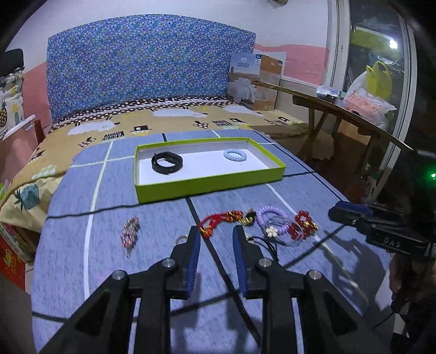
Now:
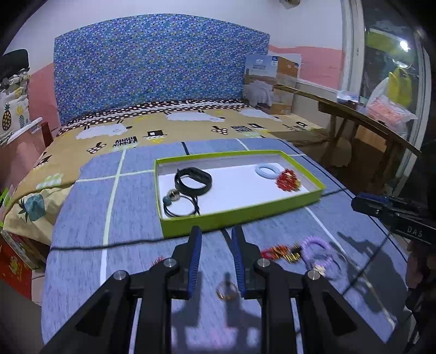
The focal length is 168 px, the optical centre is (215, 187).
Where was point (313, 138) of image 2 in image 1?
[293, 131]
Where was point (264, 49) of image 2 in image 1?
[250, 48]
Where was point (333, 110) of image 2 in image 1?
[310, 104]
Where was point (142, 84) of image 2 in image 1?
[130, 82]
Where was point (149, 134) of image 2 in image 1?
[135, 129]
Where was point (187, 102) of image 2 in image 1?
[172, 99]
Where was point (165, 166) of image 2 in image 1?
[144, 151]
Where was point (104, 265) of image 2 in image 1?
[90, 225]
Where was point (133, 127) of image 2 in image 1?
[121, 123]
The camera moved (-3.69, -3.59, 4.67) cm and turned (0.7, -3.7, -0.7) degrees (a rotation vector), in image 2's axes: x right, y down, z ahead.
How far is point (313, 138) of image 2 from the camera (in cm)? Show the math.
Match in image 1: (293, 131)
Lens distortion: too large to triangulate
Depth: about 79.1 cm
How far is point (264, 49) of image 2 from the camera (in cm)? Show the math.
Match in image 1: (250, 48)
Lens distortion: too large to triangulate
Depth: about 121.2 cm
